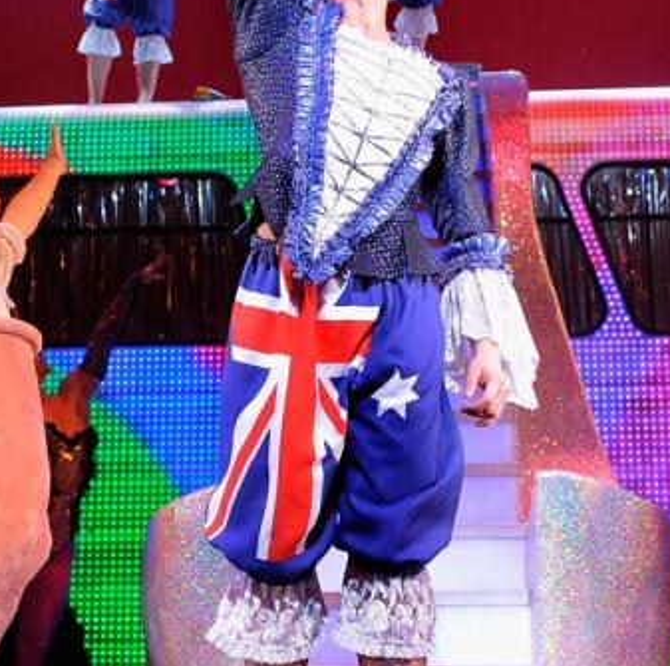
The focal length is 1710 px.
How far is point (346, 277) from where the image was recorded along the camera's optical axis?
2.97 metres

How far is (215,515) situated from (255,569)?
121 mm

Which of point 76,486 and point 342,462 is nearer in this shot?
point 342,462

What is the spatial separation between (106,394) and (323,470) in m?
3.14

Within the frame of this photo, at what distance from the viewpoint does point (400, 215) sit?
120 inches

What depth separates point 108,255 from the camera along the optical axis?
608 centimetres

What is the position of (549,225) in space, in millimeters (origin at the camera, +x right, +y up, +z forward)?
(749, 375, 5943)

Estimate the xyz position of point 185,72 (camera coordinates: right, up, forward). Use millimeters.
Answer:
(-832, 1457, 9622)

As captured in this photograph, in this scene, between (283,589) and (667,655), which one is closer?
(283,589)

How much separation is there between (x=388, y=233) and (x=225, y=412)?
423 mm

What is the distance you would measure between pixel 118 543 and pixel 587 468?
1.93 meters

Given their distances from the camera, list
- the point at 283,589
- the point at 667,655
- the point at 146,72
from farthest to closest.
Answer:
the point at 146,72 > the point at 667,655 > the point at 283,589

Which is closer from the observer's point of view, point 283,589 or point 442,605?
point 283,589

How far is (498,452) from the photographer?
15.2ft

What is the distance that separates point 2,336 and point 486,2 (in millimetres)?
5820

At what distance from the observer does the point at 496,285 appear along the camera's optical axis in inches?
119

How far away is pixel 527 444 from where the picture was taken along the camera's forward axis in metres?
4.53

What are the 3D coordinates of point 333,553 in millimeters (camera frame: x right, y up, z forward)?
(-4, -565, 4402)

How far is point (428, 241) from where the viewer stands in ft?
10.2

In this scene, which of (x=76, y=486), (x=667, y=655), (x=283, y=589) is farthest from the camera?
(x=76, y=486)

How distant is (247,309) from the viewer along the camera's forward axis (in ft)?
9.80

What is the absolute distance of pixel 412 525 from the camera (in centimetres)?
291

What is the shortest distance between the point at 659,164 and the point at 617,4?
12.0 ft
